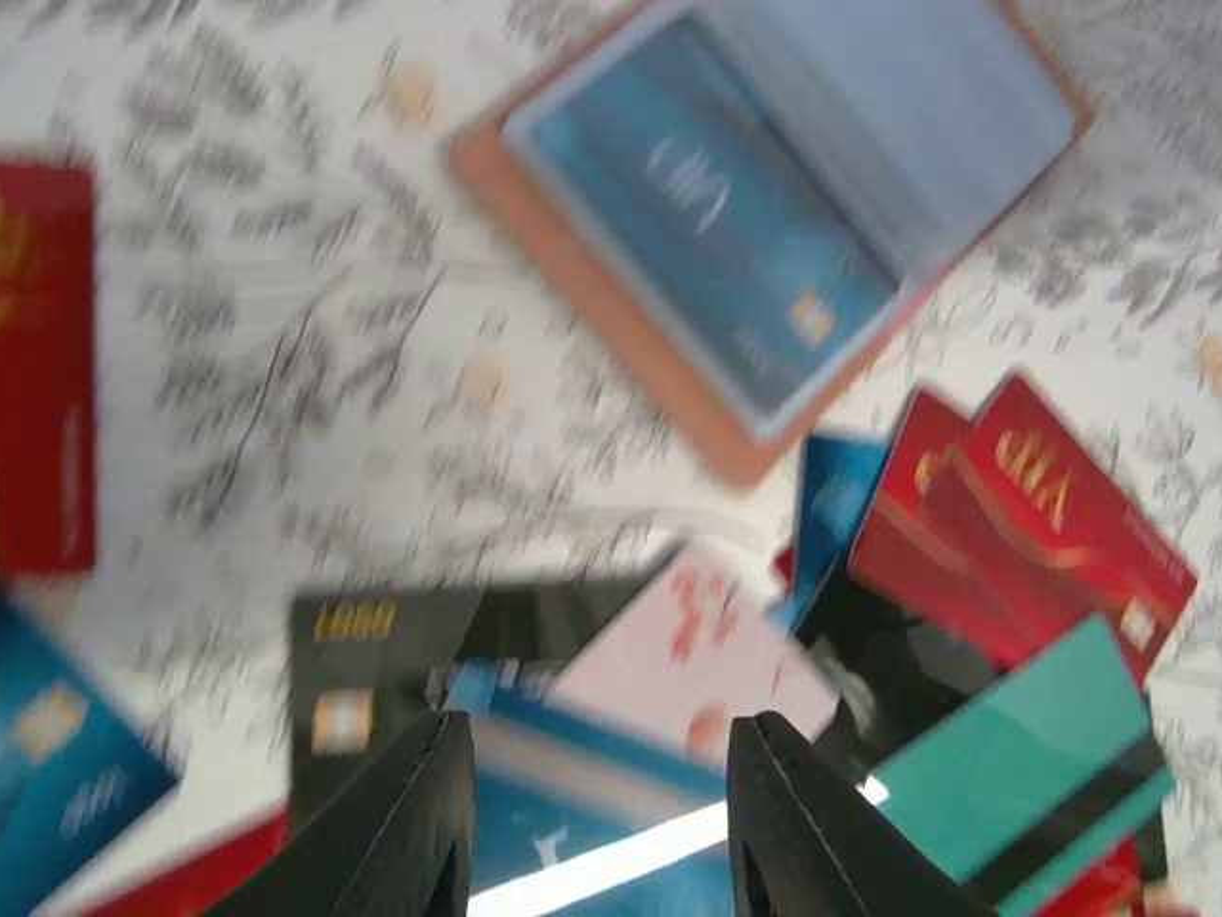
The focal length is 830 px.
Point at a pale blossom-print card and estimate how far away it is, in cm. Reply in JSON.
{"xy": [690, 663], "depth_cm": 19.0}
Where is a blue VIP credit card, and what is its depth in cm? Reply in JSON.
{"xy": [650, 142], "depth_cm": 19.1}
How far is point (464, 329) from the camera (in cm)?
18.6
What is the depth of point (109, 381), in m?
0.17
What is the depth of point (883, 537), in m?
0.21
